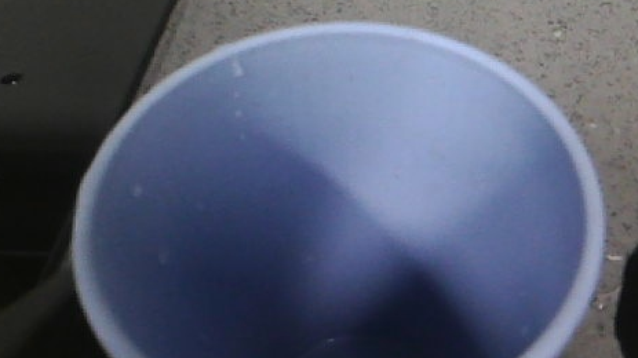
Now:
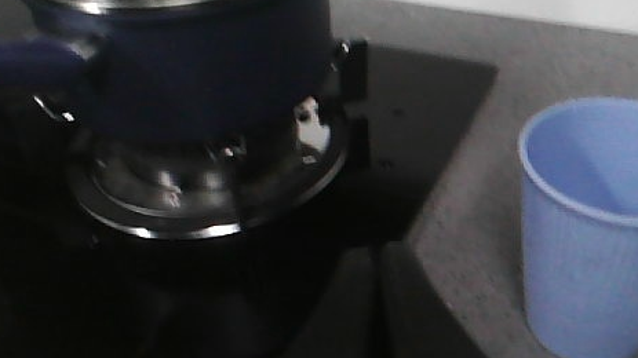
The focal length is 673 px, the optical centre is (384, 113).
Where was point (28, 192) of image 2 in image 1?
out of view
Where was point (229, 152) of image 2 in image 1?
out of view
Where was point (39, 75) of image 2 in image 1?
out of view
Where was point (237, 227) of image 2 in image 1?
out of view
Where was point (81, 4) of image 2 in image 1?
out of view
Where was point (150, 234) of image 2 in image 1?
out of view
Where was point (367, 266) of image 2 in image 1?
on the gripper
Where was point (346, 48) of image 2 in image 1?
out of view
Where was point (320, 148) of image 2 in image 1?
out of view
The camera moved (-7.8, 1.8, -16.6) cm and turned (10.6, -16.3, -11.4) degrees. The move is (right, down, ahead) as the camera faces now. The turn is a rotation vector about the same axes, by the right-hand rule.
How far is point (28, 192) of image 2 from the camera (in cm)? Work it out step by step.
In image 1: out of view, so can't triangulate
Depth by eye ≈ 41.6 cm
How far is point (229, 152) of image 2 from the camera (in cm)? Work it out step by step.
In image 1: out of view, so can't triangulate
Depth by eye ≈ 36.9 cm
